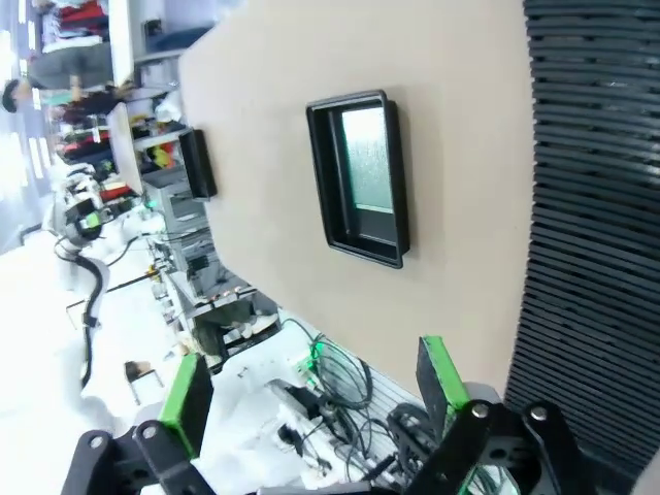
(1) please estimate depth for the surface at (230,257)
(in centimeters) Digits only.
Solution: 96.7
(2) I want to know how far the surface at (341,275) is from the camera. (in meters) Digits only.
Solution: 0.560
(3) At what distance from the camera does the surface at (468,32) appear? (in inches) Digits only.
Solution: 10.6
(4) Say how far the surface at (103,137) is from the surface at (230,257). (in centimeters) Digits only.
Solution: 303.1
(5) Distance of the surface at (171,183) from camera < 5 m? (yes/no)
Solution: yes
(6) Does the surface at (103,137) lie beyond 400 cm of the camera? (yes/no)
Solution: no
